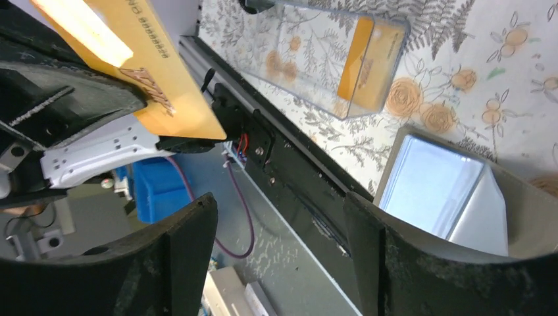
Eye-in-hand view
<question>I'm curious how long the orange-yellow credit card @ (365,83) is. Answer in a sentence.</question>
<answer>The span of the orange-yellow credit card @ (365,83) along its longest direction is 8.7 cm.</answer>
